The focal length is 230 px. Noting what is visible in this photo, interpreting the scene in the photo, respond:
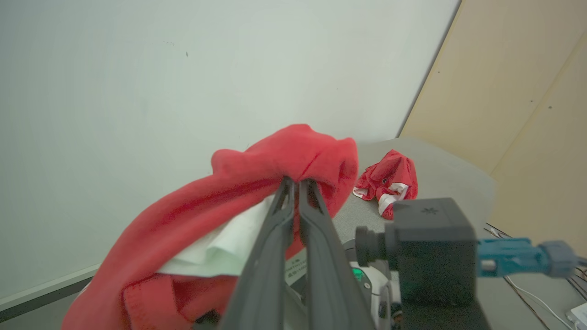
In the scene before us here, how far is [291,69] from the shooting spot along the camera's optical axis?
2.154 feet

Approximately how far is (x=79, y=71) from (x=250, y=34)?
341 mm

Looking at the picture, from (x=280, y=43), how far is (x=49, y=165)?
56.0cm

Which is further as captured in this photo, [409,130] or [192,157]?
[409,130]

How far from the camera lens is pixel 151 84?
1.452ft

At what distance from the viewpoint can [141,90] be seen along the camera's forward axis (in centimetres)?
43.6

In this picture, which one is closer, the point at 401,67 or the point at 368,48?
the point at 368,48

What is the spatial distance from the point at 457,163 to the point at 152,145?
1.157 meters

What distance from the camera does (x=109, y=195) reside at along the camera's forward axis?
19.23 inches

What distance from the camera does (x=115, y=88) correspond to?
406 millimetres

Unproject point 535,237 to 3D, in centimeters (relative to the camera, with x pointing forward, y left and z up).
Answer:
(108.0, -125.3, -40.8)

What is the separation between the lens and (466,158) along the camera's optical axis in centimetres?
124.7

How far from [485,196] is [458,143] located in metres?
0.581

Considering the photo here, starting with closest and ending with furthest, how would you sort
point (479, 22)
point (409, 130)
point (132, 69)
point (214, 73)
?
point (132, 69) < point (214, 73) < point (479, 22) < point (409, 130)

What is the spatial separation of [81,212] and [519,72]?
171.3 cm

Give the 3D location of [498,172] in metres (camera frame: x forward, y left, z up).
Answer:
(1.152, -1.094, -0.075)

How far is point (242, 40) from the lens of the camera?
0.521 meters

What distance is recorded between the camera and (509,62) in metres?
1.026

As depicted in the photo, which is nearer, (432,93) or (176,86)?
(176,86)

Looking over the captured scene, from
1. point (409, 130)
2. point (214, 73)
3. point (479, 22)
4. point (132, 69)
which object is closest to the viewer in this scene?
point (132, 69)

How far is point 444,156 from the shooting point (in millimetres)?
1035

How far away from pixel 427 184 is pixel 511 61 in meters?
0.881

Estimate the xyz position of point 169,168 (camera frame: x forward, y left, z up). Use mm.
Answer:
(555, 306, -25)
